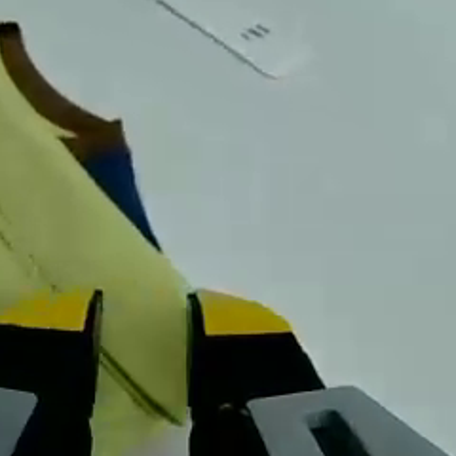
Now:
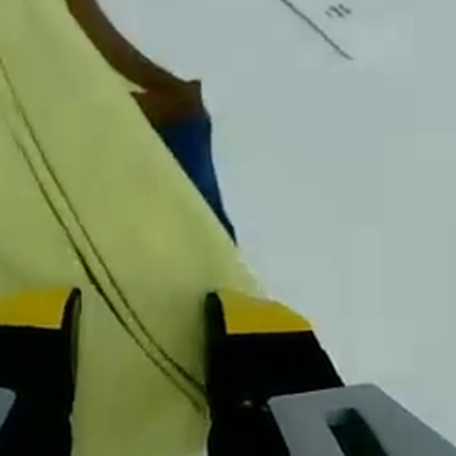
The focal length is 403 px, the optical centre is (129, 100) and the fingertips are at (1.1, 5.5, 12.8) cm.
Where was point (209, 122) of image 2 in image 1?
[130, 156]
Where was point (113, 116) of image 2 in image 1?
[50, 159]
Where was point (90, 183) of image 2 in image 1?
[32, 217]
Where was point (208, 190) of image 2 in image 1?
[134, 212]
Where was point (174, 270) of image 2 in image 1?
[123, 293]
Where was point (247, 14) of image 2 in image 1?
[168, 50]
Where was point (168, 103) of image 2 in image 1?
[93, 143]
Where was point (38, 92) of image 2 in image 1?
out of view
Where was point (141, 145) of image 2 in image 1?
[76, 183]
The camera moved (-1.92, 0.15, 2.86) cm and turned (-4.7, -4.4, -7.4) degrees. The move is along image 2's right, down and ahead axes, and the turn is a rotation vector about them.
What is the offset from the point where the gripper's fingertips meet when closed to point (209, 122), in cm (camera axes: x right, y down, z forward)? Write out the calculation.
Match in image 1: (130, 156)
Lens distortion: small
Without the rotation = (130, 156) rotated by (4.7, 4.4, 7.4) degrees = (156, 124)
Parallax in x = 156 - 209 = -53 px
Pixels from centre = 156 - 129 = 27 px
Depth = (focal length · move right - pixels from centre · move ahead) / parallax = (403 · (-1.92) - 27 · 2.86) / (-53) = (-773.76 - 77.22) / (-53) = -850.98 / (-53) = 16.1 cm
Right of the camera = (x - centre x) · depth / focal length = (209 - 129) · 16.1 / 403 = 3.2 cm
Down from the camera = (y - centre y) · depth / focal length = (122 - 100) · 16.1 / 403 = 0.9 cm
From the fingertips = (right, down, depth) - fingertips = (3.2, 0.9, 16.1) - (1.1, 5.5, 12.8) = (2.1, -4.6, 3.3) cm
Is that point where the fingertips would close? no
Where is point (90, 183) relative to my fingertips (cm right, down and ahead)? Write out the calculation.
Match in image 1: (32, 217)
Lens distortion: too large to triangulate
Depth ≈ 14.1 cm
Right of the camera = (x - centre x) · depth / focal length = (90 - 129) · 14.1 / 403 = -1.4 cm
Down from the camera = (y - centre y) · depth / focal length = (183 - 100) · 14.1 / 403 = 2.9 cm
From the fingertips = (right, down, depth) - fingertips = (-1.4, 2.9, 14.1) - (1.1, 5.5, 12.8) = (-2.5, -2.6, 1.3) cm
Is that point where the fingertips would close? no
